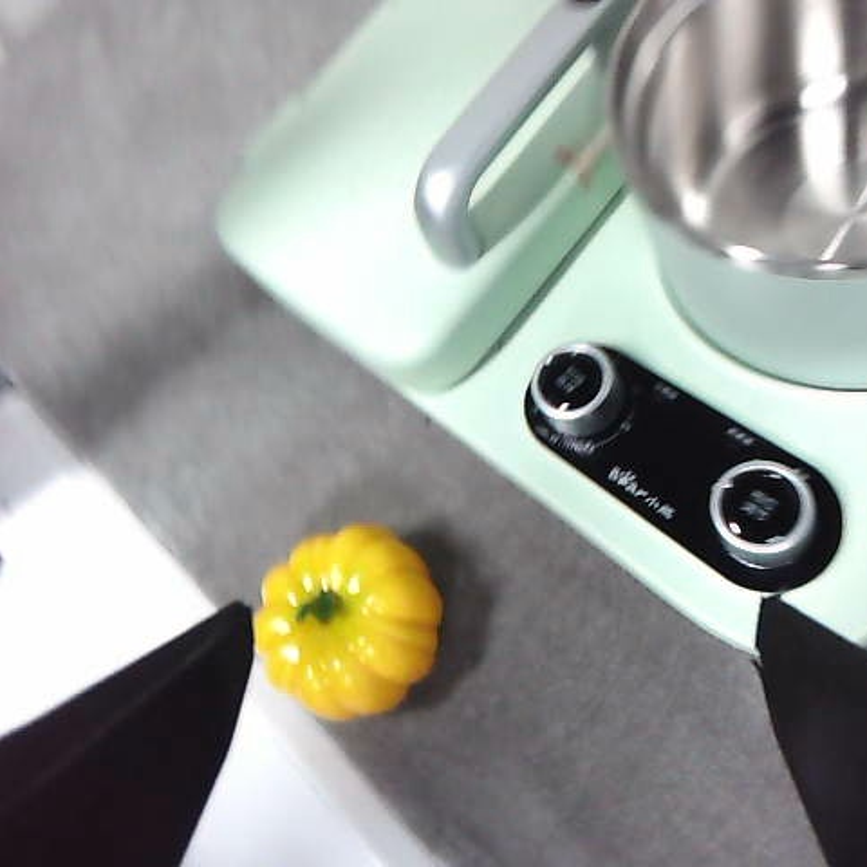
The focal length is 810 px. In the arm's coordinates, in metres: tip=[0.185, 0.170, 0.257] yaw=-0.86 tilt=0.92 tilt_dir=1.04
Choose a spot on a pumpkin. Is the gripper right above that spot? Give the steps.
Pumpkin: pixel (347, 620)
Where the gripper would land: (734, 768)
Offset right in the image: about -0.140 m
Offset up in the image: about 0.055 m
Image right, in the arm's axes = (cos(yaw), sin(yaw)) = (cos(-0.86), sin(-0.86)) = (0.652, -0.758)
Image up, in the arm's axes = (-sin(yaw), cos(yaw)) = (0.758, 0.652)
Move = offset right * image right + offset up * image up = -0.140 * (0.652, -0.758) + 0.055 * (0.758, 0.652) = (-0.050, 0.142) m
Target = tip + move = (0.185, 0.170) + (-0.050, 0.142) = (0.135, 0.312) m
Distance to move = sqrt((-0.050)^2 + 0.142^2) = 0.151 m
Lined up (within 0.02 m)? 0.151 >= 0.02, so no
